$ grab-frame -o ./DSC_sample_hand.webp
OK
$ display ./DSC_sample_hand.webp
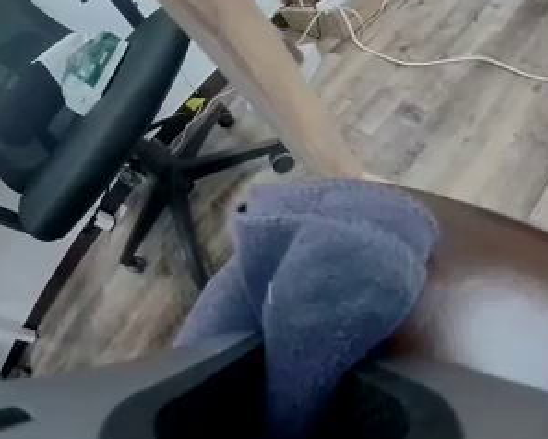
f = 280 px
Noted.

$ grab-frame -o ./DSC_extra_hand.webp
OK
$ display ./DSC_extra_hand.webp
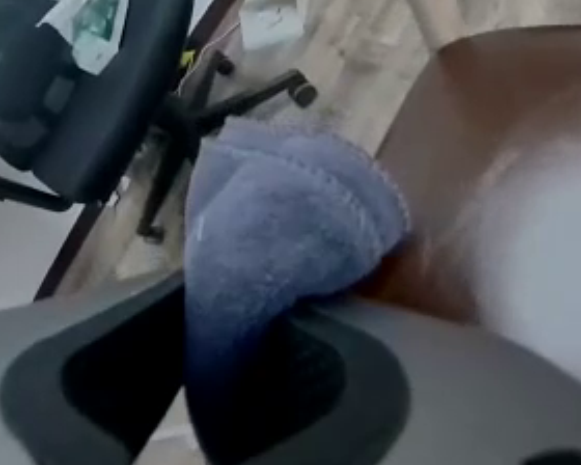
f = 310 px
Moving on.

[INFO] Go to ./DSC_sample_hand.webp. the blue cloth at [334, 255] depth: 8.4 centimeters
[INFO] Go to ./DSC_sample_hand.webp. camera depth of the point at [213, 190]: 88.9 centimeters
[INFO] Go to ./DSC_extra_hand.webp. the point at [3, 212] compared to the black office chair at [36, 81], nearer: The black office chair at [36, 81]
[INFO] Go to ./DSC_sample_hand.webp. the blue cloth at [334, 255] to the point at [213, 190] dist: 83.9 centimeters
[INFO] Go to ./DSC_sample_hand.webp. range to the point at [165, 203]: 84.3 centimeters
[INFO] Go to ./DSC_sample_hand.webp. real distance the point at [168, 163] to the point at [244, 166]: 22.8 centimeters
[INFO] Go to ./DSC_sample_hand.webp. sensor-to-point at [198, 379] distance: 7.1 centimeters
